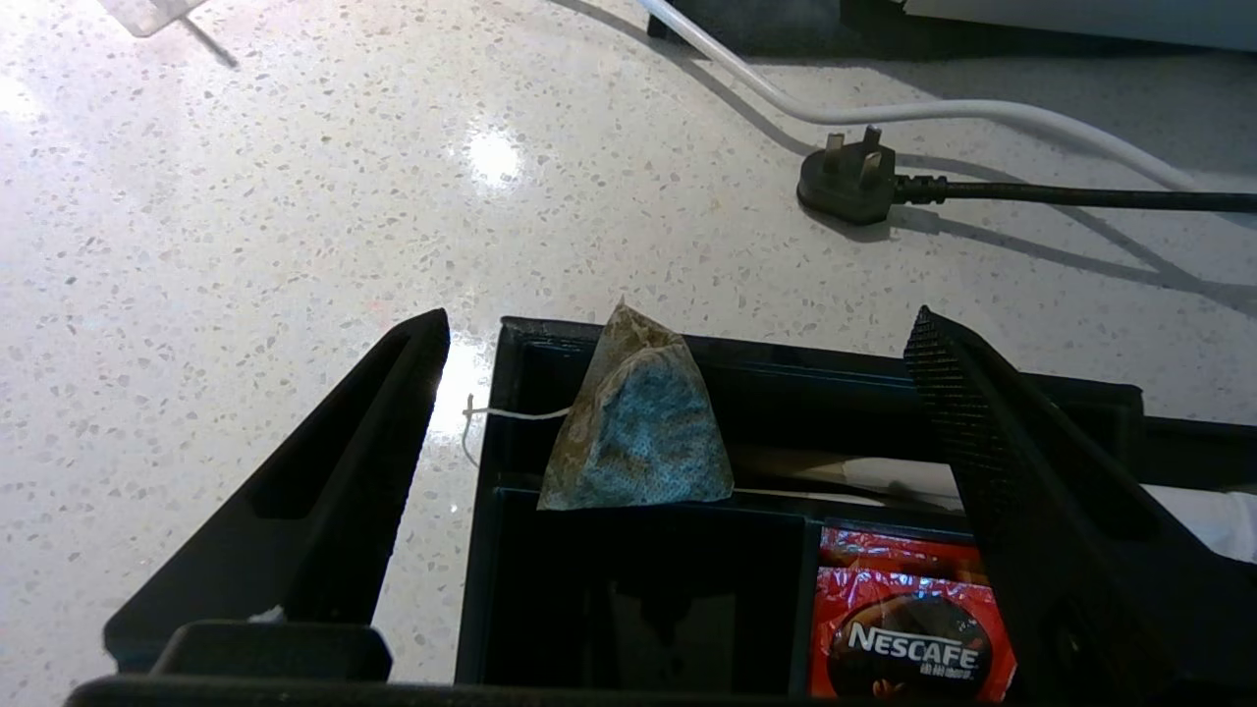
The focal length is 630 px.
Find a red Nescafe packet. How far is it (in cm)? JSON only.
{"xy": [909, 639], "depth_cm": 17.7}
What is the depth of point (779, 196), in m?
0.285
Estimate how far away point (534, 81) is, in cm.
29.3
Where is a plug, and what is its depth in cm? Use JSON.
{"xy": [848, 170], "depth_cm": 26.5}
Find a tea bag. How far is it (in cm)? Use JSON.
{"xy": [639, 455], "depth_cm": 14.5}
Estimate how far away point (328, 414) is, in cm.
8.9
